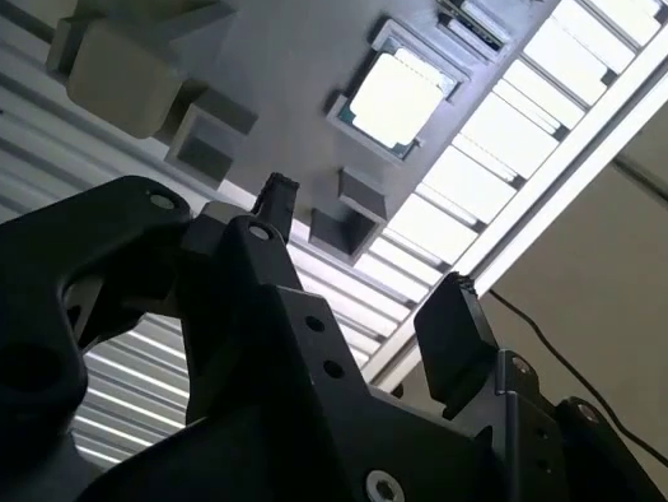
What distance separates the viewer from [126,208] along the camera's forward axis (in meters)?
0.097

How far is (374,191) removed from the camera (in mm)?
321

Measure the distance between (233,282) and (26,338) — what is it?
40 millimetres

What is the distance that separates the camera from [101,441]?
466 mm

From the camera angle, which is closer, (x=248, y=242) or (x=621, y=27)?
(x=248, y=242)

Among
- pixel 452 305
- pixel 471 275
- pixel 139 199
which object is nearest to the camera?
pixel 139 199

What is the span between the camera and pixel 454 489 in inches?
2.89

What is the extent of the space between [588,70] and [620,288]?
1.233 meters

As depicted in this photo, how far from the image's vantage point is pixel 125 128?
0.169 m

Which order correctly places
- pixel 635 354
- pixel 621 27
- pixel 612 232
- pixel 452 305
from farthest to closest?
1. pixel 635 354
2. pixel 612 232
3. pixel 621 27
4. pixel 452 305

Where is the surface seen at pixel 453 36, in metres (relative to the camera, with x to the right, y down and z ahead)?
(0.066, -0.118, 0.277)

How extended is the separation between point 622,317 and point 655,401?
402 mm

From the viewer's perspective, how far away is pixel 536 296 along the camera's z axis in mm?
1357

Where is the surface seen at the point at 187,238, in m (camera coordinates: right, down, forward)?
(-0.030, -0.002, 0.104)

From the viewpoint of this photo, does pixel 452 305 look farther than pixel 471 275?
No

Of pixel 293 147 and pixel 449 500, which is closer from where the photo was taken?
pixel 449 500

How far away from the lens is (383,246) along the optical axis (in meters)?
0.357

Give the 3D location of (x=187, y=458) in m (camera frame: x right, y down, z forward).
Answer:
(-0.019, 0.026, 0.064)

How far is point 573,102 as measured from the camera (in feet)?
0.996

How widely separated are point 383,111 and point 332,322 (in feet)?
0.725

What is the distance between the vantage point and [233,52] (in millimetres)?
288

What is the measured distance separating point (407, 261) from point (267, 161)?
0.122 metres

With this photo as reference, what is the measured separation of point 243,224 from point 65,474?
0.195 feet
